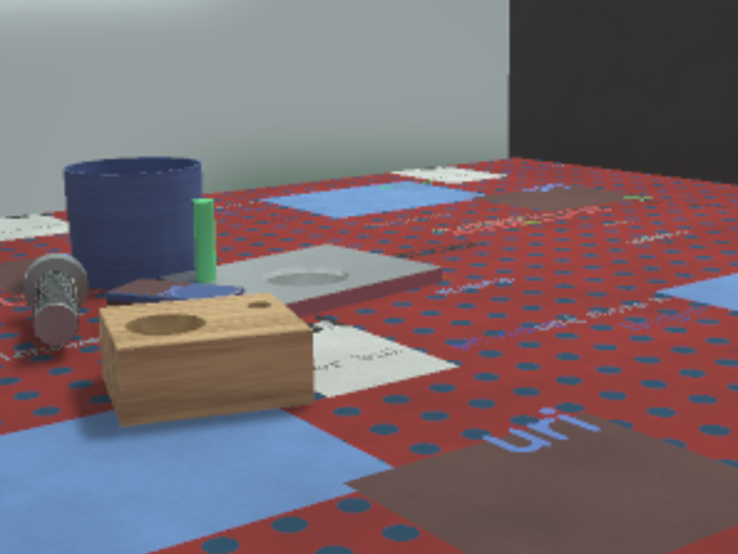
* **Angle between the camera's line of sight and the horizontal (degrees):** 13
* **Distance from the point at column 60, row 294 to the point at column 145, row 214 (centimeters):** 11.1
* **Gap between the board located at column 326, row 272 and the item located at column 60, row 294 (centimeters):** 4.7
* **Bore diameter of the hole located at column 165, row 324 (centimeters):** 3.1
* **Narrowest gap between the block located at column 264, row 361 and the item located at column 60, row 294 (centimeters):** 3.1
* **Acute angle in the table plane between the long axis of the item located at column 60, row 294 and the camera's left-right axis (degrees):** 75
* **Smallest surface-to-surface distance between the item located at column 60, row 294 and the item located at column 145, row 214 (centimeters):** 4.3
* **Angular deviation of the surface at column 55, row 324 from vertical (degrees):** 0
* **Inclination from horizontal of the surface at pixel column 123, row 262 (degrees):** 85
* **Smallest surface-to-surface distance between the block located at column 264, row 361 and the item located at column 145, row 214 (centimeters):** 14.4
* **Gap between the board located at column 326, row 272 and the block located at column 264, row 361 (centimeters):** 5.3
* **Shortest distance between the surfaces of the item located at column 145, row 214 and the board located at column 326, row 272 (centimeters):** 0.8
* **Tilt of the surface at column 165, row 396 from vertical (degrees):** 0
